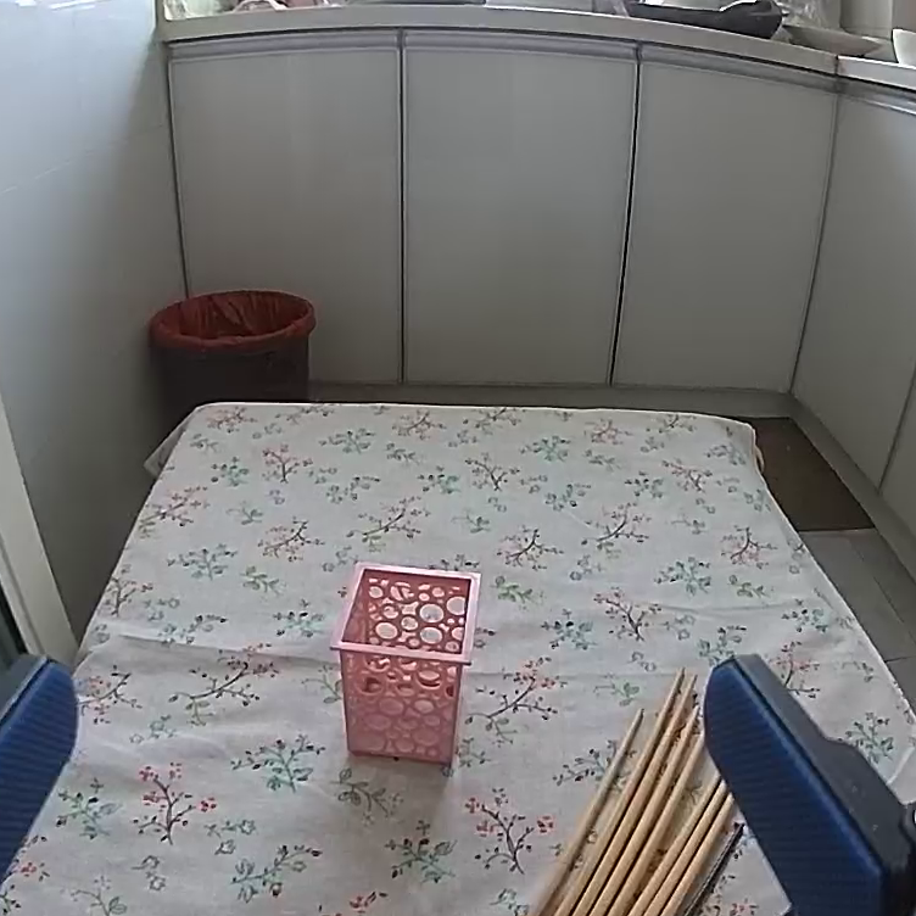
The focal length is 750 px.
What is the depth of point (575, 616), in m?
0.549
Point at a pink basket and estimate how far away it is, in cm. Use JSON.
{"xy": [403, 698], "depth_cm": 41.1}
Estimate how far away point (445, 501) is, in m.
0.675
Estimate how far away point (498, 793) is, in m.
0.415
